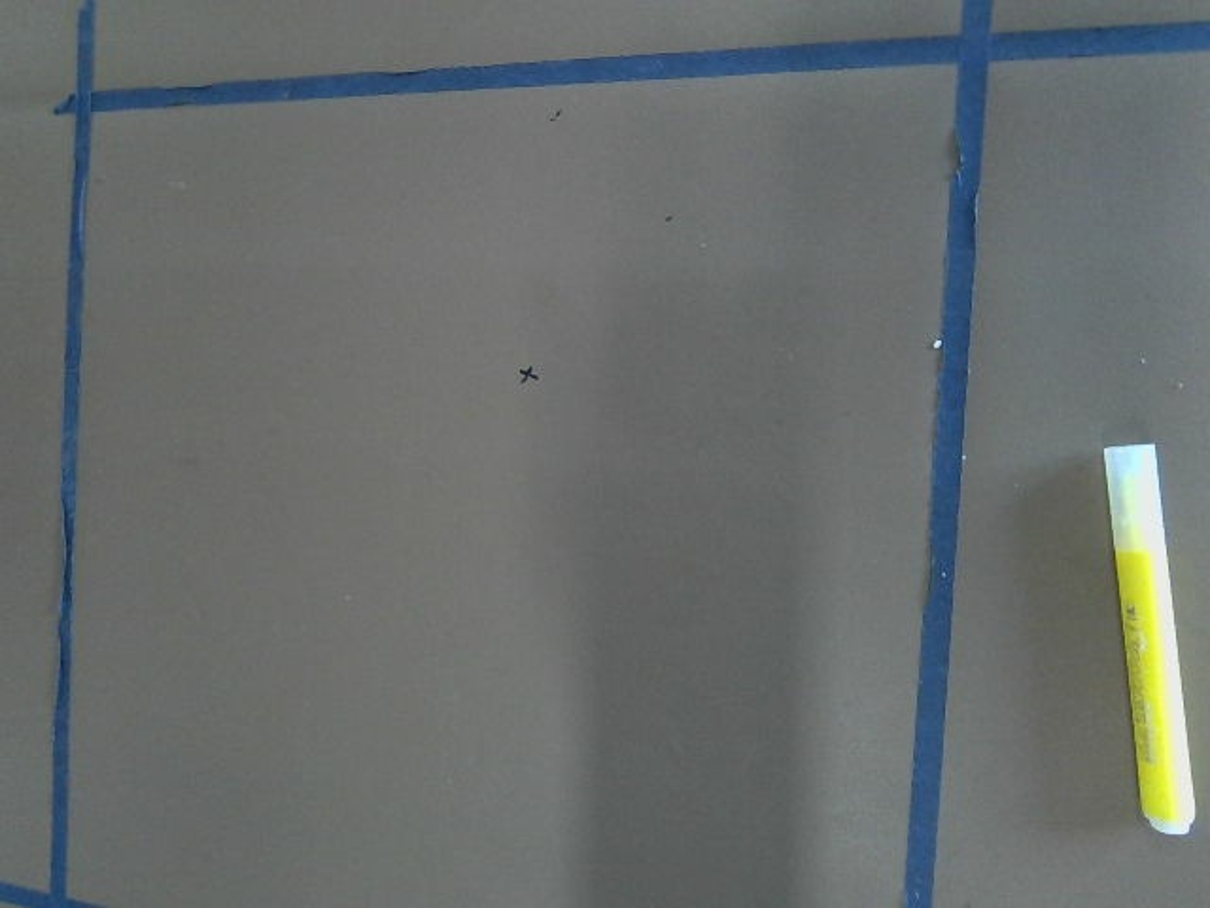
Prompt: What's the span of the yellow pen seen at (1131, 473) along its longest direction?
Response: 5.2 inches

